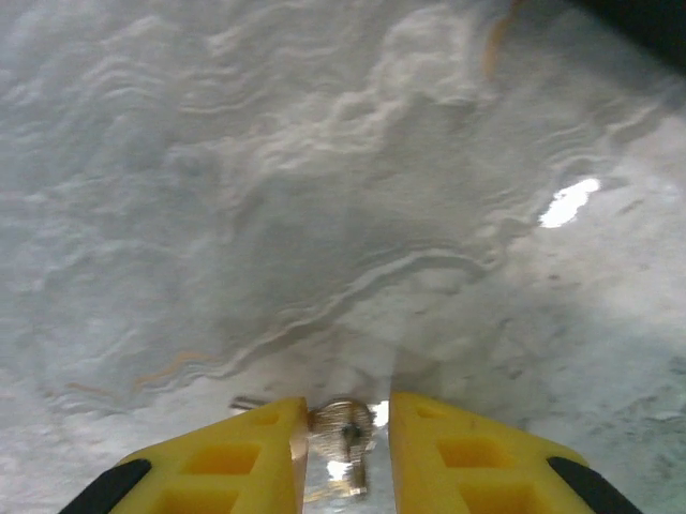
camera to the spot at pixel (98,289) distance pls 0.096 m
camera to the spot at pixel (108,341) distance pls 0.099 m
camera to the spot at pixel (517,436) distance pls 0.070 m
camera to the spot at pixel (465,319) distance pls 0.088 m
